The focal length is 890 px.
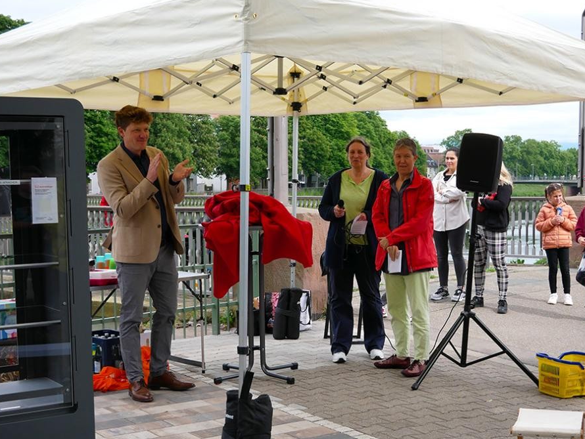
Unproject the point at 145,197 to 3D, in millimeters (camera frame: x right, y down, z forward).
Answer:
(-1079, -159, 6598)

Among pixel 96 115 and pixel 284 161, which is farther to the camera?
pixel 96 115

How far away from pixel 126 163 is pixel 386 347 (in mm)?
3763

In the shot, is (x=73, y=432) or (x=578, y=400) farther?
(x=578, y=400)

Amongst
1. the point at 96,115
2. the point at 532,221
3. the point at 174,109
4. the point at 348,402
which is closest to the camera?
the point at 348,402

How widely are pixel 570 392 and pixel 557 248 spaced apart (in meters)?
5.20

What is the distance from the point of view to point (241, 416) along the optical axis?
193 inches

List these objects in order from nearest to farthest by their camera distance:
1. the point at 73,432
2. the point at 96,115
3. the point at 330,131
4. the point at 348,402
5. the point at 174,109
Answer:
the point at 73,432 → the point at 348,402 → the point at 174,109 → the point at 96,115 → the point at 330,131

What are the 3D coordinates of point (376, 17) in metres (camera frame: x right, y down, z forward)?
(0.53, -1.29, 5.70)

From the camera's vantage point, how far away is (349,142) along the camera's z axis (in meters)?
8.38

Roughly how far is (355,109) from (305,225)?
2.29 meters

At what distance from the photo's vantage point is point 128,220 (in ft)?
22.1

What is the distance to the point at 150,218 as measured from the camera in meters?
6.81

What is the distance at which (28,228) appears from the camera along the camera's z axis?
453 cm

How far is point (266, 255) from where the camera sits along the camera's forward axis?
7477 mm

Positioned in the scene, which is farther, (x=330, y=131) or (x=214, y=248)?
(x=330, y=131)

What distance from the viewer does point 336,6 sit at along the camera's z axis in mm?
5611

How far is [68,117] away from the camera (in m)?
4.45

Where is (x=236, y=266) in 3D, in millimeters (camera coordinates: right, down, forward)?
(-464, 387, 7384)

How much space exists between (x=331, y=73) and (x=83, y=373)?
5076 mm

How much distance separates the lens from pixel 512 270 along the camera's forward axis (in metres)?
16.8

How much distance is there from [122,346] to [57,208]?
8.94 ft

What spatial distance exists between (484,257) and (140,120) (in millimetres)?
5924
